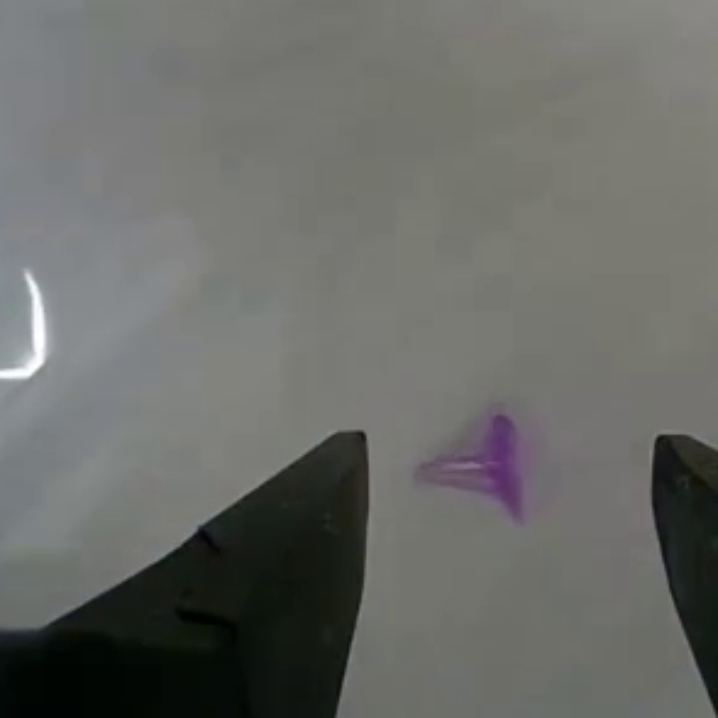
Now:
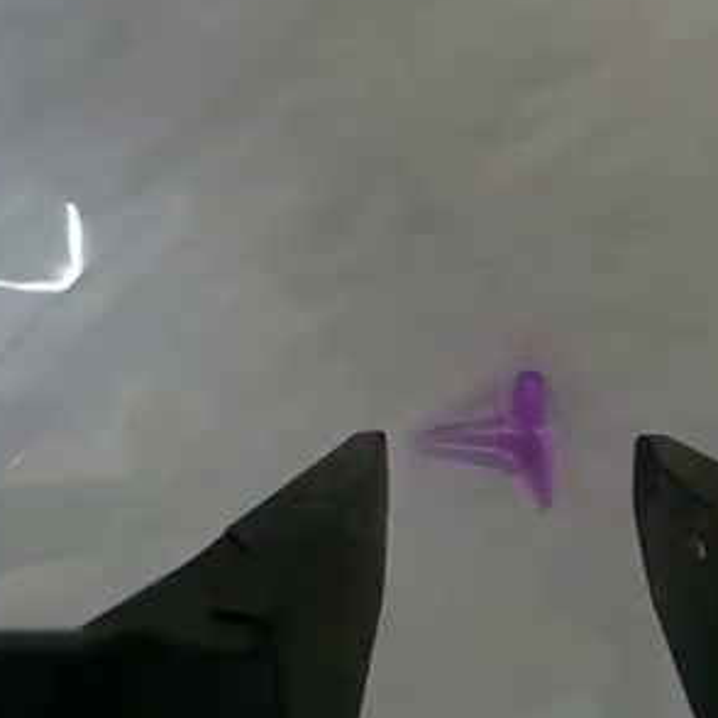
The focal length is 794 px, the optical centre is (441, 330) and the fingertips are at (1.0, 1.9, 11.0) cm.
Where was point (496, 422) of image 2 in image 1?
[470, 459]
